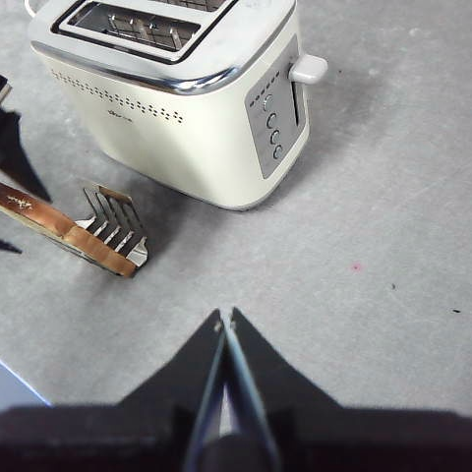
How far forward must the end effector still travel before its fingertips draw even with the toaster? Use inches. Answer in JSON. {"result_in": 9.6}
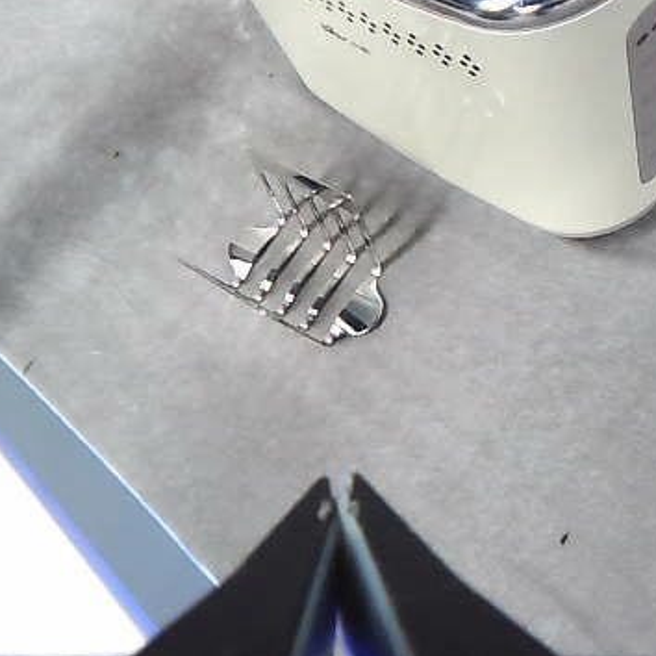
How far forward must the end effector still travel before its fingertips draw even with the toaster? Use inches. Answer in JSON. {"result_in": 8.0}
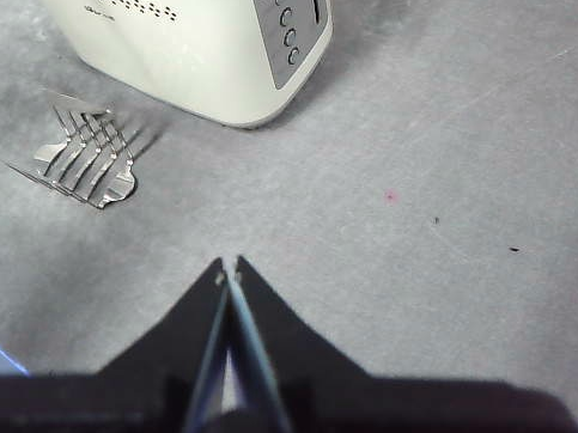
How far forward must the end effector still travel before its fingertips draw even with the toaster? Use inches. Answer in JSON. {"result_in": 10.1}
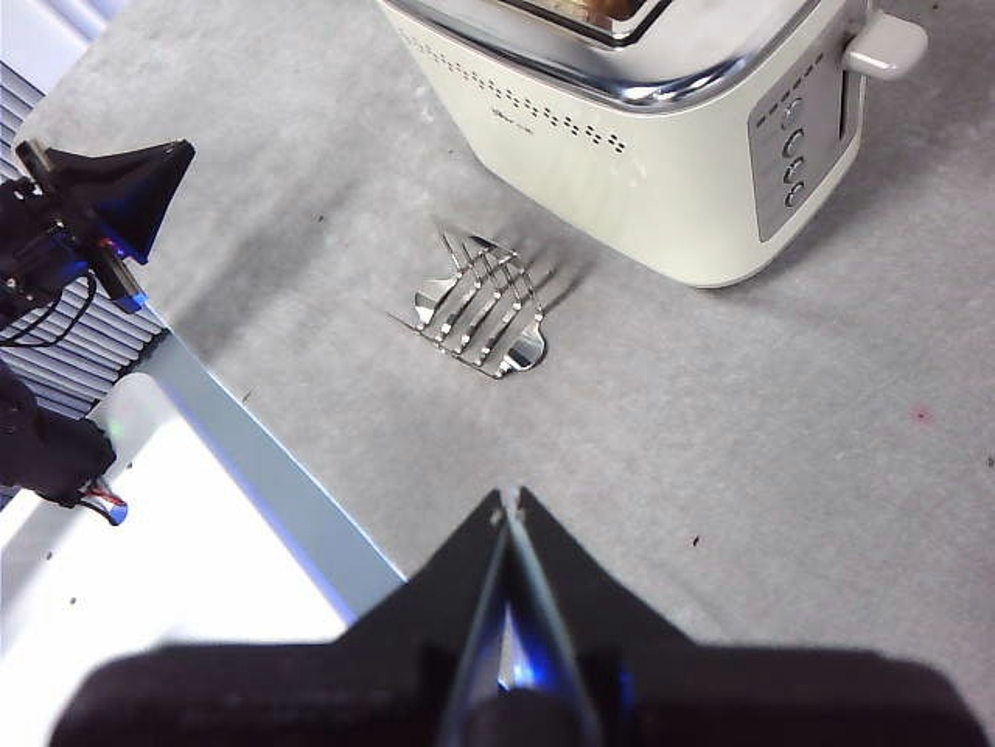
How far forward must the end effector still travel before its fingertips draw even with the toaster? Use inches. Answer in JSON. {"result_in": 7.9}
